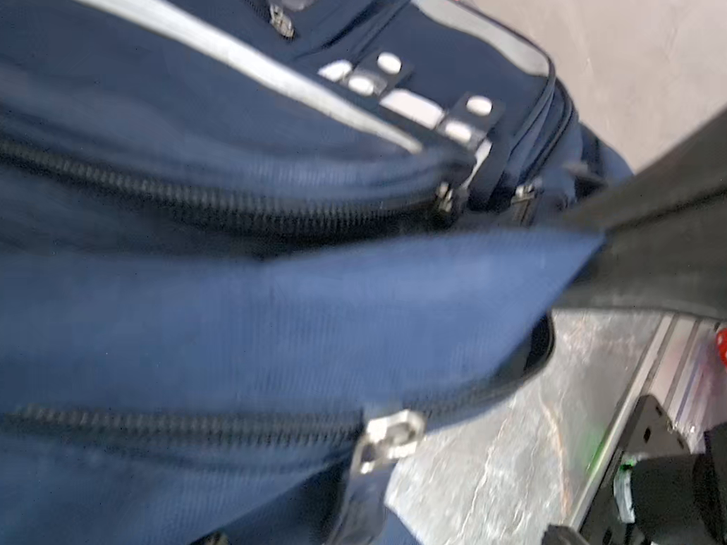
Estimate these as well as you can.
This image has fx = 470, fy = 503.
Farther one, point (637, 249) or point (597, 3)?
Ranking point (637, 249) and point (597, 3) by depth, the farther comes out as point (597, 3).
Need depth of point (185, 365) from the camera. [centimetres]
In camera coordinates, point (185, 365) has a depth of 7 centimeters.
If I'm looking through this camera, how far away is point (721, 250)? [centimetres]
Measured from the camera, point (721, 250) is 8 centimeters away.
